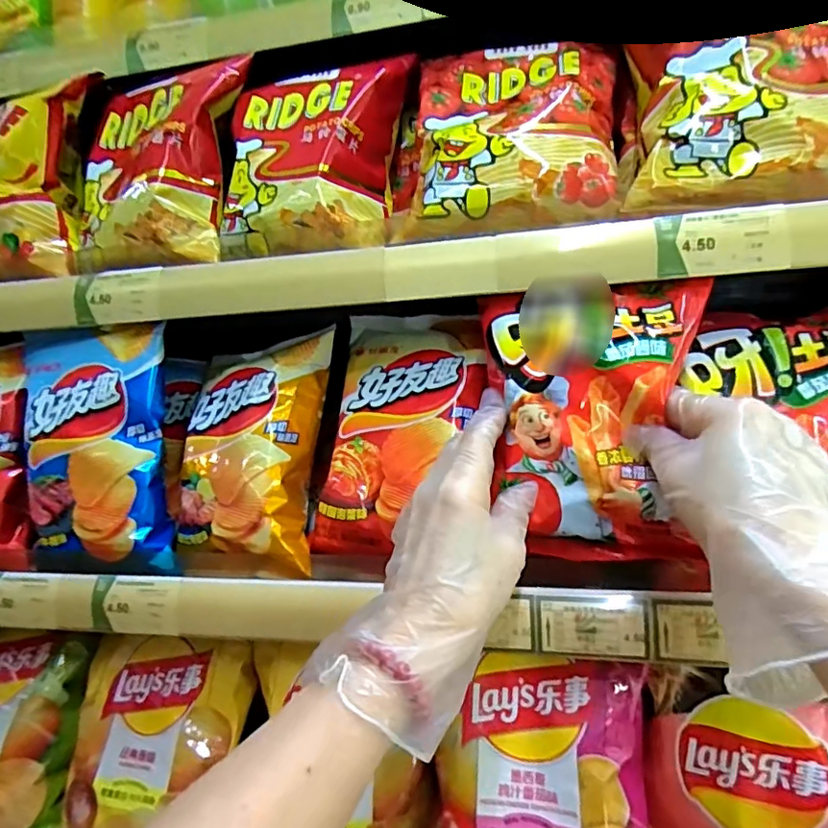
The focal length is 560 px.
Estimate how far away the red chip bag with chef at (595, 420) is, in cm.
33.4
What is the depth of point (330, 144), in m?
0.40
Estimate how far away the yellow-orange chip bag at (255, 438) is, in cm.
43.5
